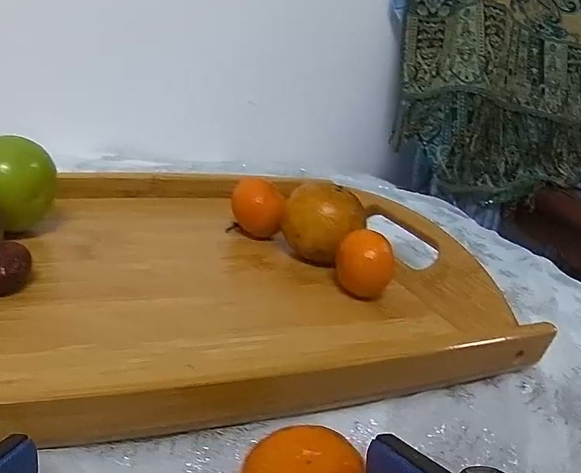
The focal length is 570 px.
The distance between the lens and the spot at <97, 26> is 625 millimetres.
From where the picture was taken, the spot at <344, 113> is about 837 millimetres away.
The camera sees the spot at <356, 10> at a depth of 784 millimetres.
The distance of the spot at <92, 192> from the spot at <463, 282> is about 261 millimetres.
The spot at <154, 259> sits 312 millimetres from the camera.
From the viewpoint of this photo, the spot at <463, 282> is 321 millimetres away.
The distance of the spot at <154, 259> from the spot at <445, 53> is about 608 millimetres.
